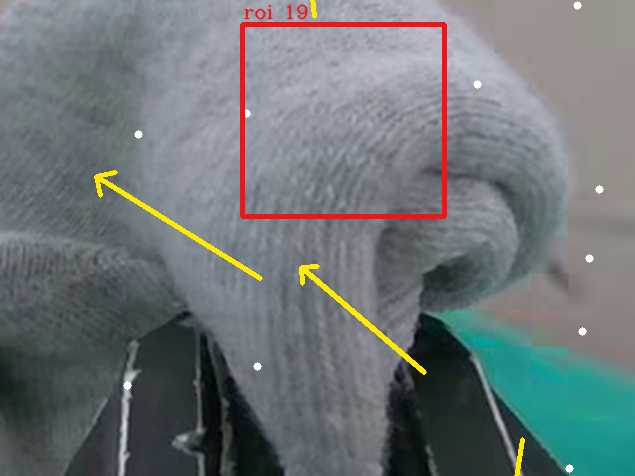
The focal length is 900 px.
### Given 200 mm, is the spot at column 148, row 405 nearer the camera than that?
Yes.

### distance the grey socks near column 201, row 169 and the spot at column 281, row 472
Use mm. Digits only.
26

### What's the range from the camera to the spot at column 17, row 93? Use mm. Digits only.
112

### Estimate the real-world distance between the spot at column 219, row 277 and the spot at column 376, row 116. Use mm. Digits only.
17

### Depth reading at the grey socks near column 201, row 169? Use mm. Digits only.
75

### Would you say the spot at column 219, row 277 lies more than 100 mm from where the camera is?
No.

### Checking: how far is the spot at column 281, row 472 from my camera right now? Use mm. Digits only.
64

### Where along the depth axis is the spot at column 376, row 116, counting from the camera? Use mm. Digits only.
68

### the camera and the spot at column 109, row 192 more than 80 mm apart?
Yes.

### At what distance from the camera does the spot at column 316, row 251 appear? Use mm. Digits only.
65

